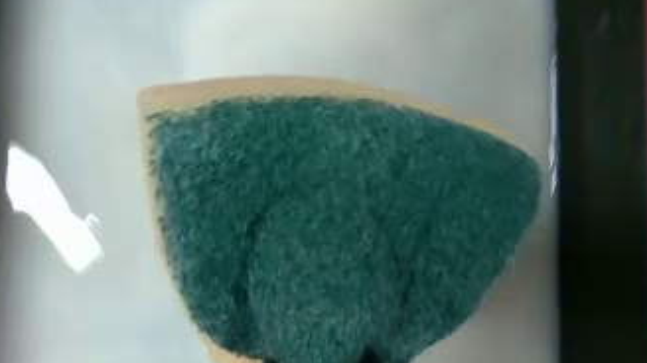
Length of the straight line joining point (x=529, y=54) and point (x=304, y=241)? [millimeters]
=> 132 mm
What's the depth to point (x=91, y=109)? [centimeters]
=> 18.9 cm
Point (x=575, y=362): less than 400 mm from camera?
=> yes
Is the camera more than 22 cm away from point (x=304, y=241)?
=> no
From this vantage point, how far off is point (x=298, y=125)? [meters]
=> 0.095 m
